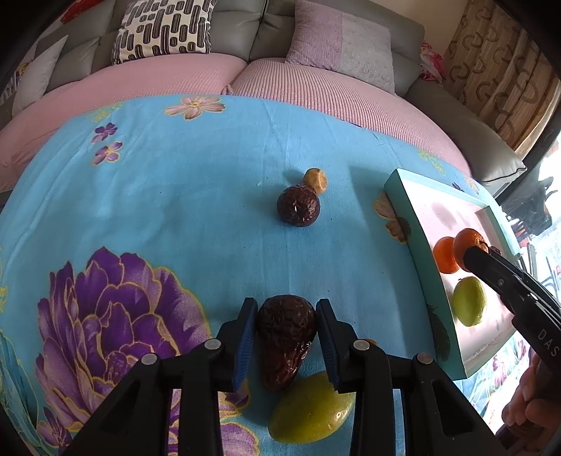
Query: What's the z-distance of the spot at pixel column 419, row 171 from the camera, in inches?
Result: 11.4 inches.
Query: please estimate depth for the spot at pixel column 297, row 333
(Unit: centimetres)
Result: 10.2 centimetres.
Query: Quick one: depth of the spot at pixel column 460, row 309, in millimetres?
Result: 151 millimetres.
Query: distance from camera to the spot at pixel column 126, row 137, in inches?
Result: 7.2 inches.
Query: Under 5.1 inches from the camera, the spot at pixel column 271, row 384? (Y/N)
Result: Y.
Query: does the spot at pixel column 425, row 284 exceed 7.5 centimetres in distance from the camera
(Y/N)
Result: Y.
